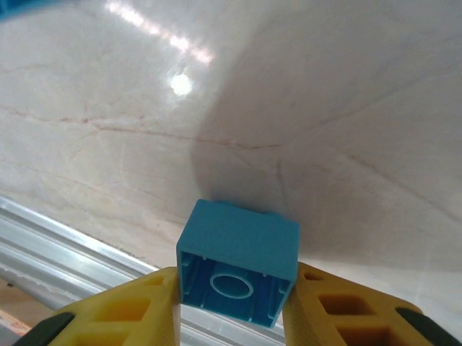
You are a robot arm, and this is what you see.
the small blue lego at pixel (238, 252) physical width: 32 mm
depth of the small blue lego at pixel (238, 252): 76 mm
